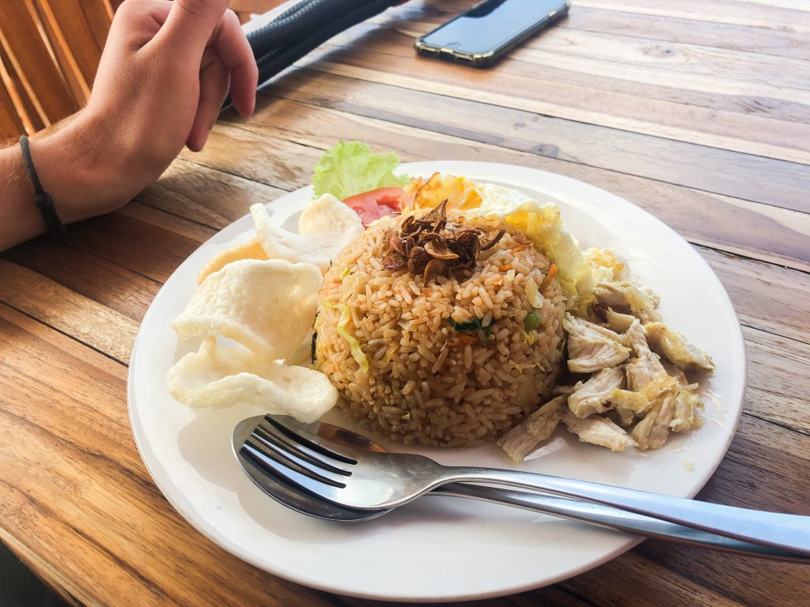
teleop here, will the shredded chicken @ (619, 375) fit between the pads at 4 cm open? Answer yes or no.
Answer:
no
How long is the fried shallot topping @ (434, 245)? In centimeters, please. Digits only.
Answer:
5.0
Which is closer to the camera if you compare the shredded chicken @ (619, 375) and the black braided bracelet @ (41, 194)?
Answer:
shredded chicken
